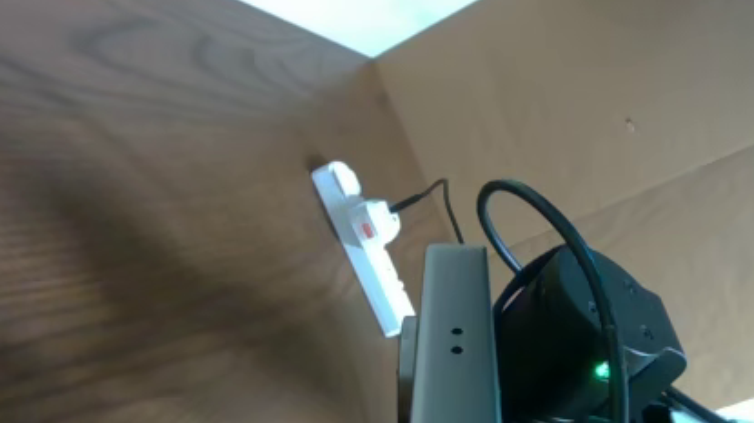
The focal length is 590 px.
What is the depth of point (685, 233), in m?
0.974
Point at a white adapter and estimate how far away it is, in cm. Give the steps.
Location: (367, 224)
Endpoints: (349, 255), (396, 233)
Size in pixels = sqrt((396 - 349)^2 + (255 - 233)^2) = 52 px
Actual size ≈ 6.0 cm
Distance = focal length * actual size / size in pixels = 590 * 6.0 / 52 = 68.1 cm
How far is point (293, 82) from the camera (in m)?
0.728
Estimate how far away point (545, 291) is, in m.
0.217
